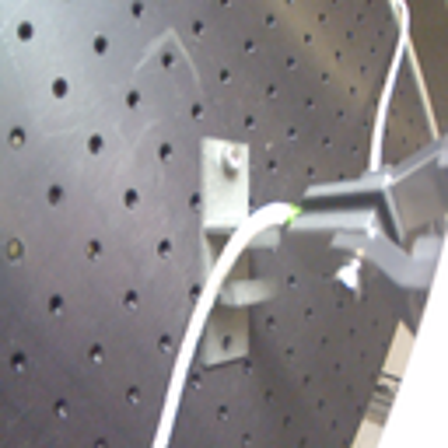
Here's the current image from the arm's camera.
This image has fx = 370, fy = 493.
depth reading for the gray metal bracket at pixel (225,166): 19.2 cm
